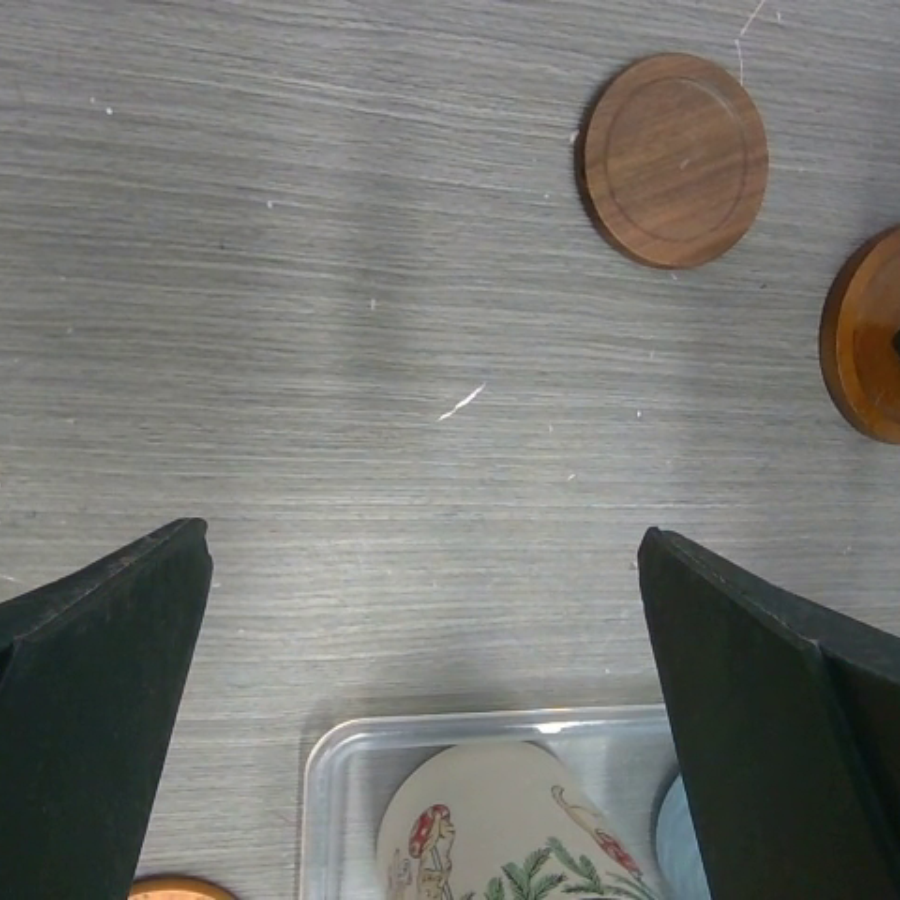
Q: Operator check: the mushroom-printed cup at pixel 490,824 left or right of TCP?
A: right
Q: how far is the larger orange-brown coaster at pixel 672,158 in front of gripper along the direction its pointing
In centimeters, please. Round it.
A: approximately 22 cm
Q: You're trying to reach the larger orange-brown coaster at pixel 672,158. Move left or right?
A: right
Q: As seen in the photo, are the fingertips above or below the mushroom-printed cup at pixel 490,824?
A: above
